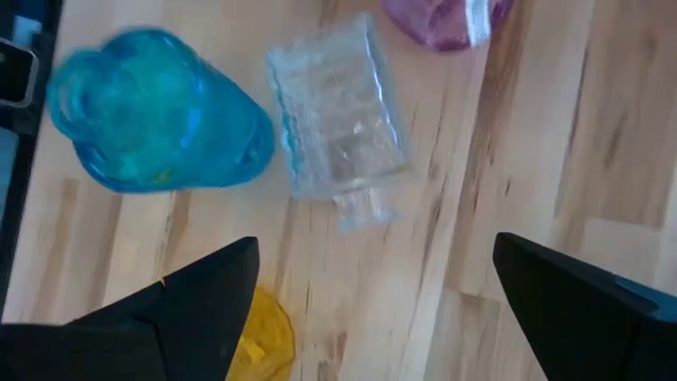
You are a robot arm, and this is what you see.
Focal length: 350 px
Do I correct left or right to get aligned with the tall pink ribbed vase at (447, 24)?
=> right
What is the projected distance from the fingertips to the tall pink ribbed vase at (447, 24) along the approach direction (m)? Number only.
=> 0.07
